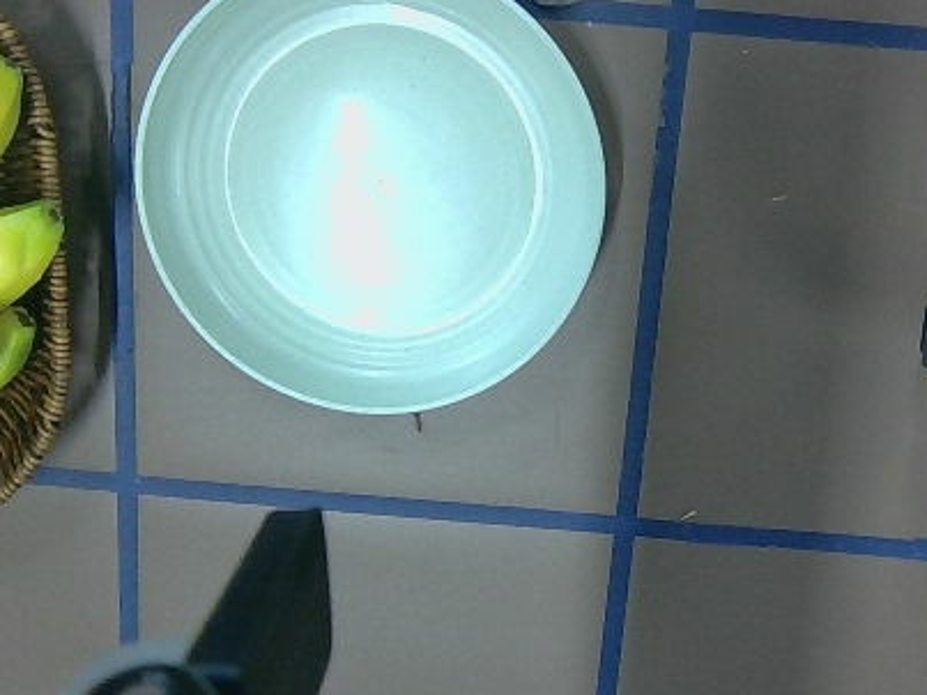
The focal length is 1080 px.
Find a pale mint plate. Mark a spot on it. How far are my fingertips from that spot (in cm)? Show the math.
Where the fingertips would meet: pixel (647, 529), depth ≈ 15.9 cm
Pale mint plate: pixel (371, 162), depth ≈ 46.4 cm
Forward = object depth - fingertip depth = 46.4 - 15.9 = 30.5 cm
Right of the fingertips ≈ -9.7 cm
Down from the fingertips ≈ -8.4 cm
Straight-line distance = √(forward² + right² + down²) = √(30.5² + (-9.7)² + (-8.4)²) = 33.1 cm
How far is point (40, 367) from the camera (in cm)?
46.4
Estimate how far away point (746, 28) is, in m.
0.453
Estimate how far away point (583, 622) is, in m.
0.524
